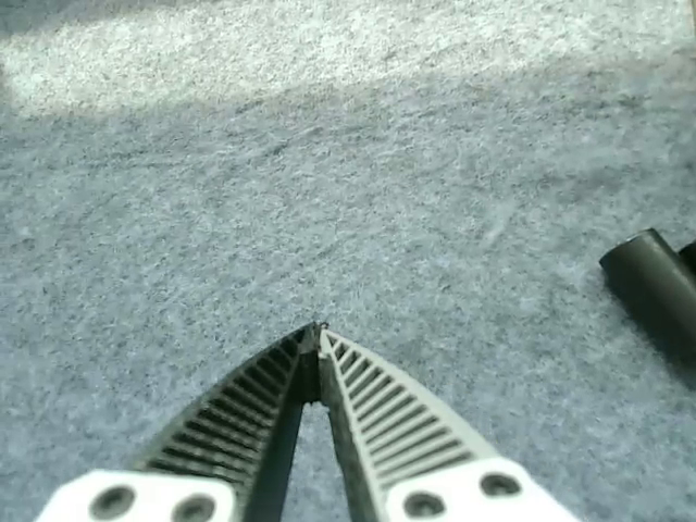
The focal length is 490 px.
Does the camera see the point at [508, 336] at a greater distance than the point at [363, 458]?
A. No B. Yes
B
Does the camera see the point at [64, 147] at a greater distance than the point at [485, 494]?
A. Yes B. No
A
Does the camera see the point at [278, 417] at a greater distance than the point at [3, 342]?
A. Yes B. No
B
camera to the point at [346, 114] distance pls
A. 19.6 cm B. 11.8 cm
A
